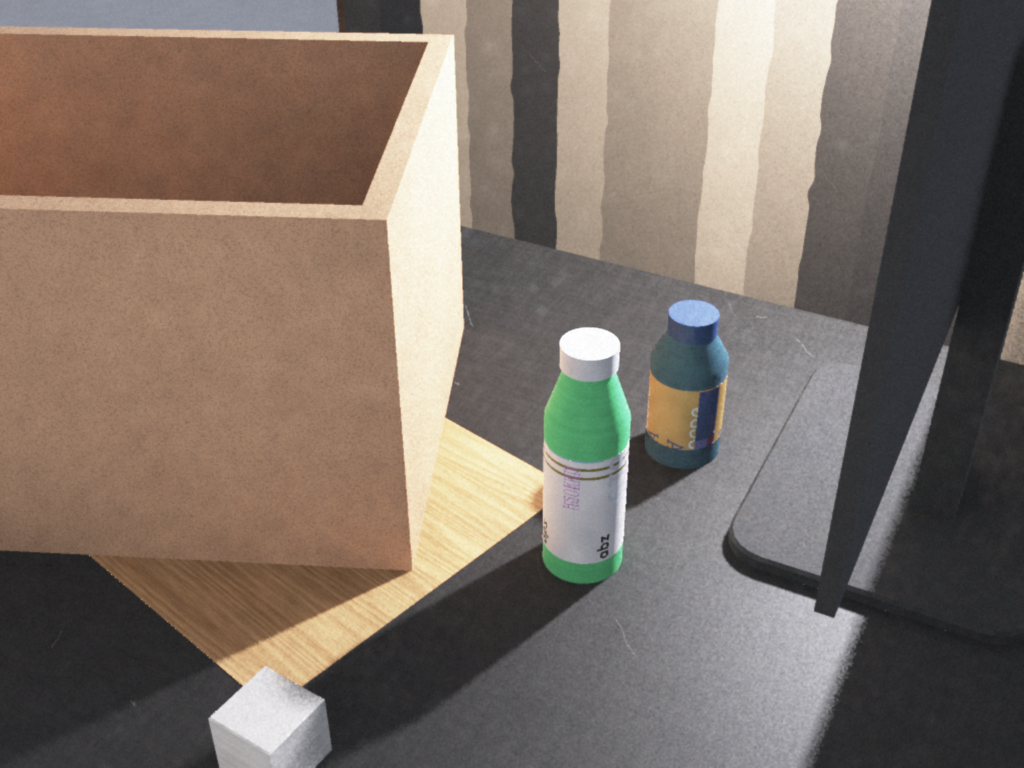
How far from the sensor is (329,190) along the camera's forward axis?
0.815 metres

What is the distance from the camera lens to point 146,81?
780 millimetres

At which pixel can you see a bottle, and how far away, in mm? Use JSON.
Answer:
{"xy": [585, 460], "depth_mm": 615}

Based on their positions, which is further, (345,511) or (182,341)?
(345,511)

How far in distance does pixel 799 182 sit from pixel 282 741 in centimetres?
76.2

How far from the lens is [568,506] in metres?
0.635

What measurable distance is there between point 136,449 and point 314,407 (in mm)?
105

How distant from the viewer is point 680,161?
1.150m

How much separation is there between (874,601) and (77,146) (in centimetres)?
59.0

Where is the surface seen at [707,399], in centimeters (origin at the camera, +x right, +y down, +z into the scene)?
(11.8, 0.9, 71.9)

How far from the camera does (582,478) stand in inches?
24.46

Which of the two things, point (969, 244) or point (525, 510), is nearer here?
point (969, 244)

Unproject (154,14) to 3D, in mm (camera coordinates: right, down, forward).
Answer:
(-1149, -1187, 3826)

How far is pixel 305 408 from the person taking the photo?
0.613 metres

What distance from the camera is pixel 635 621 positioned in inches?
25.20

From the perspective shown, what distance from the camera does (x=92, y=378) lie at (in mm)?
613

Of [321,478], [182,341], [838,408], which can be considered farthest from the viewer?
[838,408]

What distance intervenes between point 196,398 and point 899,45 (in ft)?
2.243
